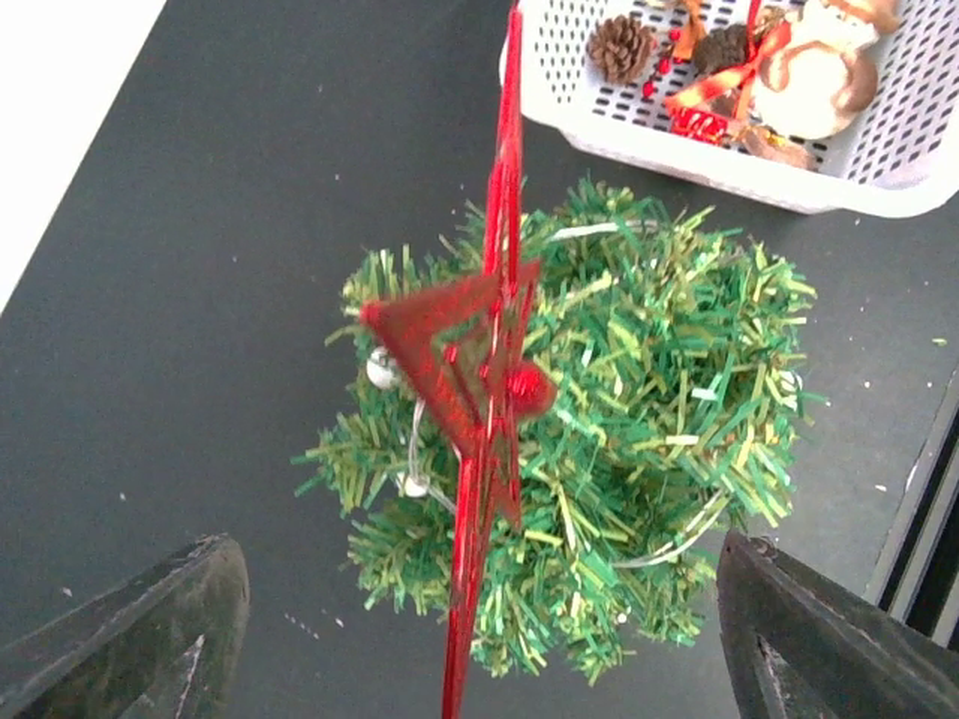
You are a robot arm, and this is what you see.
Operator: which way from the white basket seen at (890, 165) are the jaws in the image, right or left?
Robot: left
Operator: If the goal is to move the gripper away from the pine cone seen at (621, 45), is the correct sideways direction left or right?
Robot: left
Operator: In the image, is the pine cone down or up with respect to the white basket seen at (890, 165)?
Robot: up
